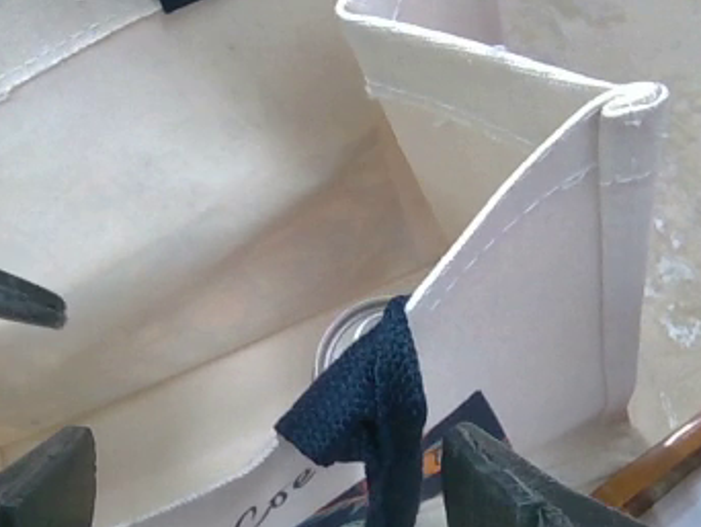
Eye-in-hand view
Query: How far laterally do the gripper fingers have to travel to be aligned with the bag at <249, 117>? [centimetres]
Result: 0.8 centimetres left
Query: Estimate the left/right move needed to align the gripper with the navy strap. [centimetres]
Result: 1.7 centimetres right
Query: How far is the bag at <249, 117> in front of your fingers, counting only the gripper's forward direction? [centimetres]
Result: about 16.7 centimetres
